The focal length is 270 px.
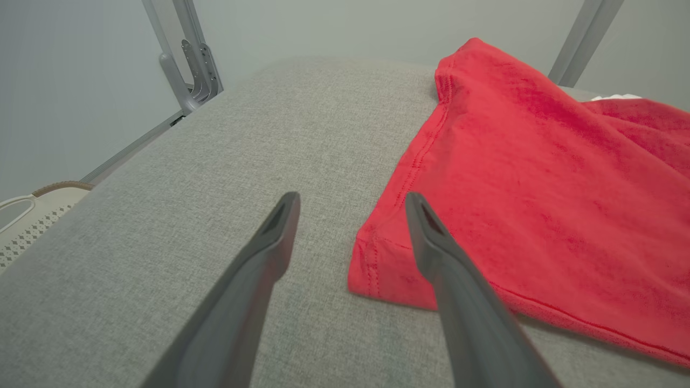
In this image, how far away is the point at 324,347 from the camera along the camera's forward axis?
13.1cm

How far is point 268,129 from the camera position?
254 mm

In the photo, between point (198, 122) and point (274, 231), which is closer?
point (274, 231)

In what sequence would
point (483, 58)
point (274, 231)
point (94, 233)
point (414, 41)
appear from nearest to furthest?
point (274, 231), point (94, 233), point (483, 58), point (414, 41)

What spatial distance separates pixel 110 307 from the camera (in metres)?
0.147

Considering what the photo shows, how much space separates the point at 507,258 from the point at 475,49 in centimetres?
24.2

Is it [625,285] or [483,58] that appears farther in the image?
[483,58]

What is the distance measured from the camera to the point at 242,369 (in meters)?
0.062

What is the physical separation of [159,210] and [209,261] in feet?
0.215

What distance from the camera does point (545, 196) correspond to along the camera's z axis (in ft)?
0.570

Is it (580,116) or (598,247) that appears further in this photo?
(580,116)

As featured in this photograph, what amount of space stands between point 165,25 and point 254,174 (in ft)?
2.707

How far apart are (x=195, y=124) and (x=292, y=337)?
0.243 m

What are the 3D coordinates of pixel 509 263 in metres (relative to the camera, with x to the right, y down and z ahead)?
(0.092, 0.043, 0.144)

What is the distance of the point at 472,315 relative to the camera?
62mm

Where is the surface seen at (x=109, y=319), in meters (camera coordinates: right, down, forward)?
(-0.134, 0.076, 0.143)

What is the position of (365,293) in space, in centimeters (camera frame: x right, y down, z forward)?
(1.1, 5.9, 14.4)

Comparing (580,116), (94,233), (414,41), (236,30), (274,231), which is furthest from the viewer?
(236,30)

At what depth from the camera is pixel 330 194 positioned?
193mm

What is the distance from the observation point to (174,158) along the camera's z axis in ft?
0.770

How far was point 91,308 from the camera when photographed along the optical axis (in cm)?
14.7

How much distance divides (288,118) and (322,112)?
3.5cm

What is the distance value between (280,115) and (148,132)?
66.2 cm
